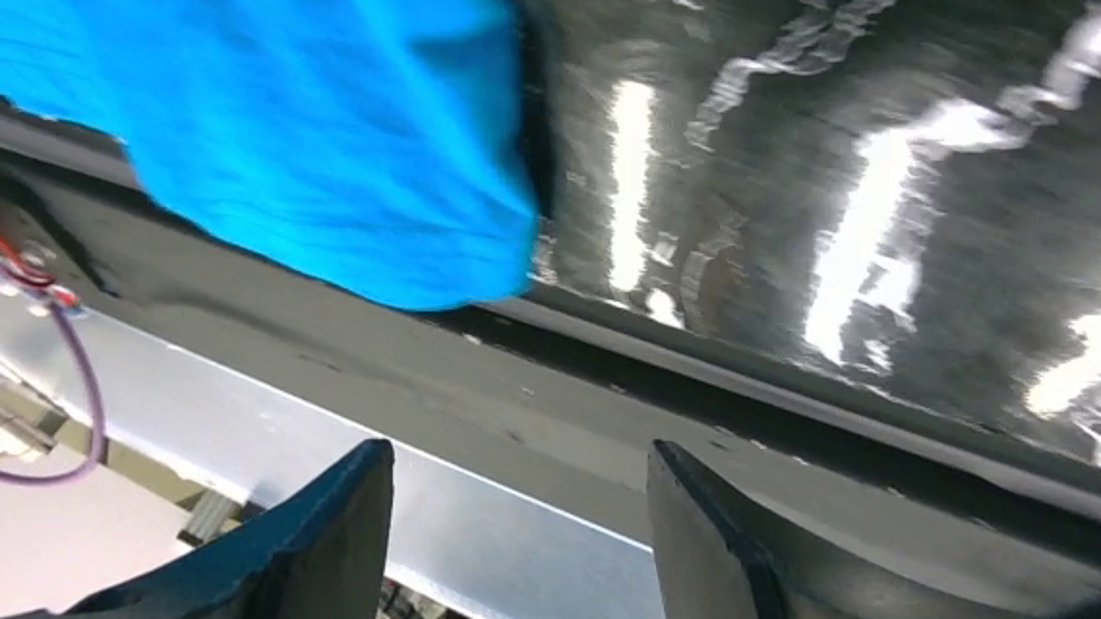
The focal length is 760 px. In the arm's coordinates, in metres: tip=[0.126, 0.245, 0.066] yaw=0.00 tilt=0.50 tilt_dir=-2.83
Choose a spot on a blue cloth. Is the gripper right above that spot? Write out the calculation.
Blue cloth: pixel (293, 47)
Spot straight below the gripper: (635, 244)
Error right in the picture ≈ -0.070 m
Error up in the picture ≈ 0.043 m
Picture right, in the arm's axes = (cos(yaw), sin(yaw)) = (cos(0.00), sin(0.00)) = (1.000, 0.000)
Picture up, in the arm's axes = (-sin(yaw), cos(yaw)) = (0.000, 1.000)
Move = error right · picture right + error up · picture up = -0.070 · (1.000, 0.000) + 0.043 · (0.000, 1.000) = (-0.070, 0.043) m
Target = tip + move = (0.126, 0.245) + (-0.070, 0.043) = (0.056, 0.288) m
Distance to move = √((-0.070)² + 0.043²) = 0.082 m
Lined up (within 0.02 m)? 0.082 ≥ 0.02, so no
